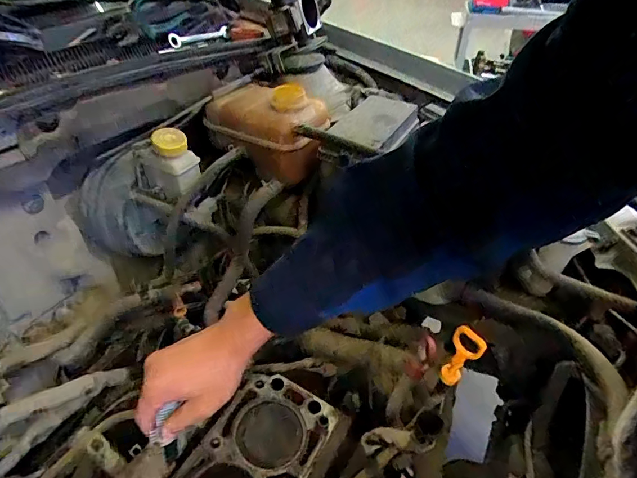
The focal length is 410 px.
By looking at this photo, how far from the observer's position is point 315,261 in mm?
404

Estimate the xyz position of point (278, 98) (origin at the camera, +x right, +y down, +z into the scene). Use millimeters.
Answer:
(-66, -229, 672)

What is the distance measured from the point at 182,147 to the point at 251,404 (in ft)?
1.28

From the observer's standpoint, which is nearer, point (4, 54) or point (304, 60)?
point (4, 54)

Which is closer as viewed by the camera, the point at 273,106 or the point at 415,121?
the point at 273,106

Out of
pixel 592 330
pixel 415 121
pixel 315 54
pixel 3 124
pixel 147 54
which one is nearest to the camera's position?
pixel 3 124

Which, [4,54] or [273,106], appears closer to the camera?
[4,54]

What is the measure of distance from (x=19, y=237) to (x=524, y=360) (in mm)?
910

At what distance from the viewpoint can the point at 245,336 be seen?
0.41m

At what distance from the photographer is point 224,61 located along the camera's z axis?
0.75m

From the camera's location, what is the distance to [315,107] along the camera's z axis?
0.70 m

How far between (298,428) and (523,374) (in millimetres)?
515

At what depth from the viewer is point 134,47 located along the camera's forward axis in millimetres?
617

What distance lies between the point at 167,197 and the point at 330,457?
1.513 ft

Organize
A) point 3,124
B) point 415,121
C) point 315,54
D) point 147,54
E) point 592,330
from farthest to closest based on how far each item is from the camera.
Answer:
point 315,54 → point 415,121 → point 147,54 → point 592,330 → point 3,124

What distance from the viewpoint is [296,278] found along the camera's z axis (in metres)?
0.41

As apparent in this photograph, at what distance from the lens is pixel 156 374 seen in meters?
0.39

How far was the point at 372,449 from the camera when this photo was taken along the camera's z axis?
536 mm

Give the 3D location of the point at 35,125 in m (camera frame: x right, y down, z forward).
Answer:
(-0.358, -0.144, 0.516)

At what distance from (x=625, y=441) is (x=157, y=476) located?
1.574ft

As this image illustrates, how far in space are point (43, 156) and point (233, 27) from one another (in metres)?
0.50

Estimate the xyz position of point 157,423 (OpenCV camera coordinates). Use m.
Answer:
(-0.164, 0.188, 0.419)

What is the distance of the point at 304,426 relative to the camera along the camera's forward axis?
21.15 inches
